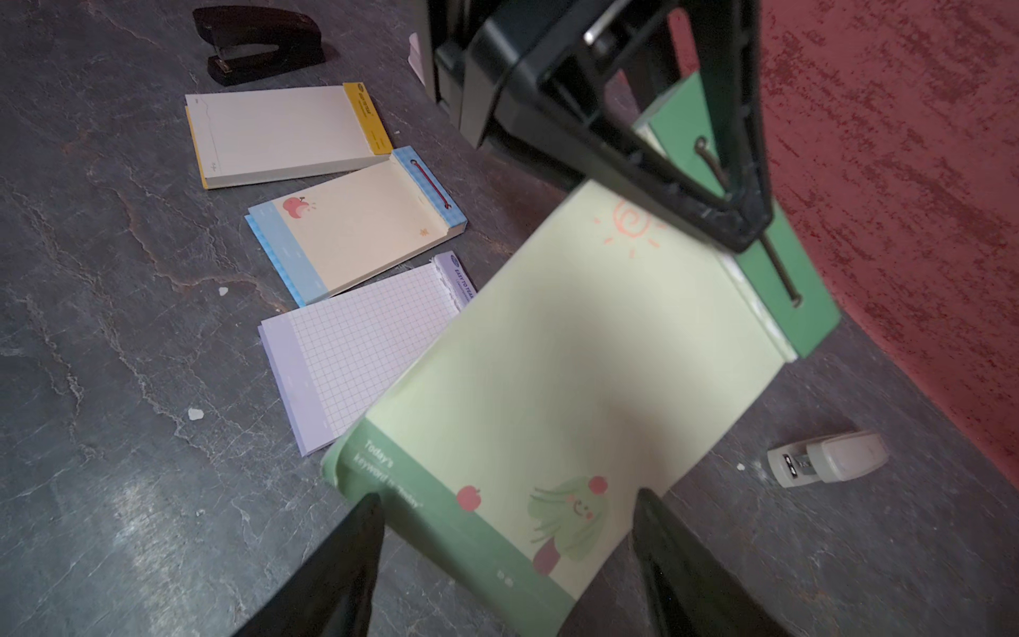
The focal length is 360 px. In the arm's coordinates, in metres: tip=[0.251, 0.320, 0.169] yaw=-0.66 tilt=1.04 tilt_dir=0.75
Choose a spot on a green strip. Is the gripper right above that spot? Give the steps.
Green strip: at (366, 463)
Spot straight below the gripper: (494, 518)
Error right in the image ≈ -0.038 m
Error up in the image ≈ 0.011 m
Image right, in the arm's axes = (cos(yaw), sin(yaw)) = (cos(-0.66), sin(-0.66)) = (0.790, -0.613)
Image up, in the arm's axes = (-sin(yaw), cos(yaw)) = (0.613, 0.790)
Move = error right × image right + error up × image up = -0.038 × (0.790, -0.613) + 0.011 × (0.613, 0.790) = (-0.023, 0.032) m
New position = tip + move = (0.251, 0.320) + (-0.023, 0.032) = (0.228, 0.352) m
Distance to move = √((-0.023)² + 0.032²) = 0.039 m
Lined up (within 0.02 m)? 0.039 ≥ 0.02, so no
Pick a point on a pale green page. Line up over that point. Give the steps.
Pale green page: at (606, 356)
Spot straight below the gripper: (494, 518)
Error right in the image ≈ 0.026 m
Error up in the image ≈ 0.039 m
Image right, in the arm's axes = (cos(yaw), sin(yaw)) = (cos(-0.66), sin(-0.66)) = (0.790, -0.613)
Image up, in the arm's axes = (-sin(yaw), cos(yaw)) = (0.613, 0.790)
Move = error right × image right + error up × image up = 0.026 × (0.790, -0.613) + 0.039 × (0.613, 0.790) = (0.044, 0.015) m
New position = tip + move = (0.251, 0.320) + (0.044, 0.015) = (0.295, 0.335) m
Distance to move = √(0.044² + 0.015²) = 0.046 m
Already lined up (within 0.02 m)? 0.046 ≥ 0.02, so no
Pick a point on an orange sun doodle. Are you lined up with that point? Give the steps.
Orange sun doodle: at (635, 224)
Spot straight below the gripper: (494, 518)
Error right in the image ≈ 0.026 m
Error up in the image ≈ 0.066 m
Image right, in the arm's axes = (cos(yaw), sin(yaw)) = (cos(-0.66), sin(-0.66)) = (0.790, -0.613)
Image up, in the arm's axes = (-sin(yaw), cos(yaw)) = (0.613, 0.790)
Move = error right × image right + error up × image up = 0.026 × (0.790, -0.613) + 0.066 × (0.613, 0.790) = (0.061, 0.036) m
New position = tip + move = (0.251, 0.320) + (0.061, 0.036) = (0.312, 0.356) m
Distance to move = √(0.061² + 0.036²) = 0.071 m
Lined up (within 0.02 m)? 0.071 ≥ 0.02, so no
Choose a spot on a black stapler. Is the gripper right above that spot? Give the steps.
Black stapler: at (267, 43)
Spot straight below the gripper: (494, 518)
Error right in the image ≈ -0.203 m
Error up in the image ≈ 0.365 m
Image right, in the arm's axes = (cos(yaw), sin(yaw)) = (cos(-0.66), sin(-0.66)) = (0.790, -0.613)
Image up, in the arm's axes = (-sin(yaw), cos(yaw)) = (0.613, 0.790)
Move = error right × image right + error up × image up = -0.203 × (0.790, -0.613) + 0.365 × (0.613, 0.790) = (0.063, 0.413) m
New position = tip + move = (0.251, 0.320) + (0.063, 0.413) = (0.314, 0.733) m
Distance to move = √(0.063² + 0.413²) = 0.418 m
Lined up (within 0.02 m)? 0.418 ≥ 0.02, so no
